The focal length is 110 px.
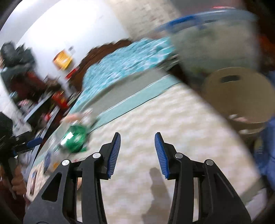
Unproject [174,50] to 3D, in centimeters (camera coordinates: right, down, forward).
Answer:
(18.9, -30.6, 44.9)

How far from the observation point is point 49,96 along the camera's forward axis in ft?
5.481

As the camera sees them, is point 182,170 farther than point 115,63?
No

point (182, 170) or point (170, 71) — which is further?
point (170, 71)

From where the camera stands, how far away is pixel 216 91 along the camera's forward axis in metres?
0.235

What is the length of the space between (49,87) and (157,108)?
7.820 ft

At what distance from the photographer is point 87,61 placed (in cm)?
199.4

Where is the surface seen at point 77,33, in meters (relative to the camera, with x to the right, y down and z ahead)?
(-1.362, -1.780, 1.640)

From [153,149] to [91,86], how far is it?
1362 millimetres

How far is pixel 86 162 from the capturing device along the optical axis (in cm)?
7.1

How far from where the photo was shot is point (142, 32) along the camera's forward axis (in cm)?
157.4

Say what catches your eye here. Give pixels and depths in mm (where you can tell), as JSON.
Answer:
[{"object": "green wrapper", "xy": [74, 137], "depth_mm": 264}, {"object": "cream bedcover", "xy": [171, 120], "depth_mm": 184}, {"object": "beige bin", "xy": [239, 96]}]

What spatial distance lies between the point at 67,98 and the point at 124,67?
1.954 metres

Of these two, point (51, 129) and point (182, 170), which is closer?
point (182, 170)

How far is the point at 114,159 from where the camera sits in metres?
0.087

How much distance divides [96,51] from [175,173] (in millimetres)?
2528

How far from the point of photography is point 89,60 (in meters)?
2.005

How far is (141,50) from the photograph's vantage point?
4.077 feet
